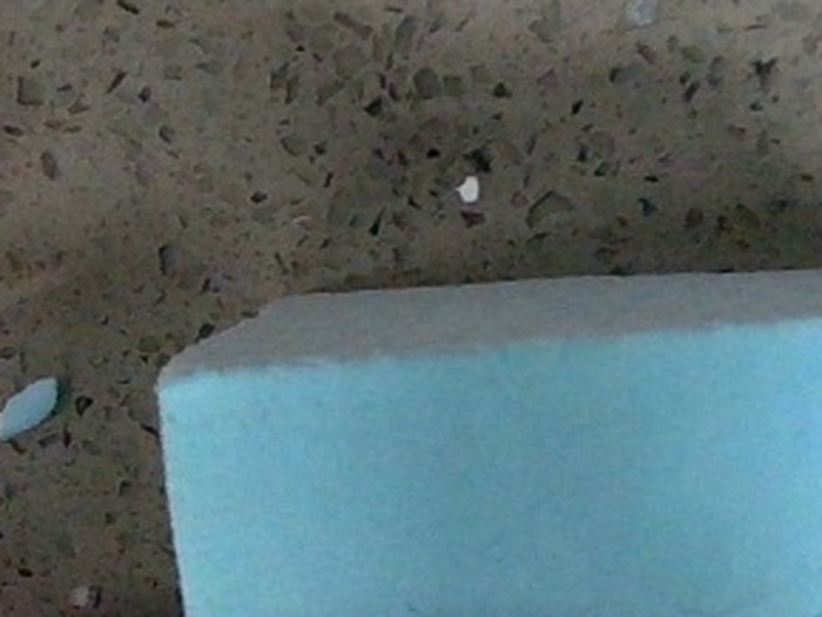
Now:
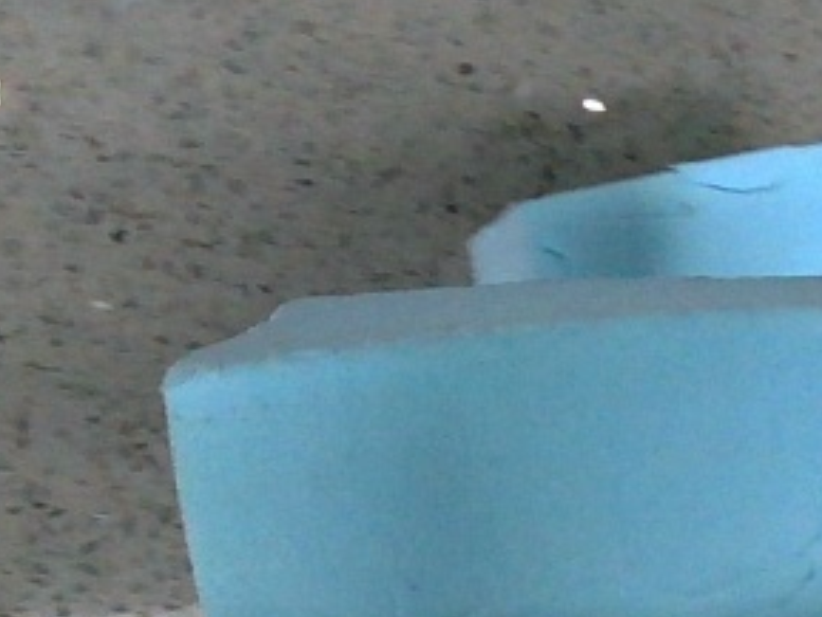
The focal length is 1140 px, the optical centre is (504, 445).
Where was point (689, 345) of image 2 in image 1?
moved
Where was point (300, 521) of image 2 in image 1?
moved
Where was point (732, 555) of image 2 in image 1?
moved
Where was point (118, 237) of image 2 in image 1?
out of view
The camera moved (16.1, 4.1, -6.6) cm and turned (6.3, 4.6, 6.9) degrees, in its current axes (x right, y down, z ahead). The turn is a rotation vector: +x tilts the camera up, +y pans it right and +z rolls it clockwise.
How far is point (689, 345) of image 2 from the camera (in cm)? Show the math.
Match in image 1: it moved, so can't triangulate
Depth: about 6.6 cm
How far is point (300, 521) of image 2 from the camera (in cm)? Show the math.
Match in image 1: it moved, so can't triangulate
Depth: about 6.8 cm
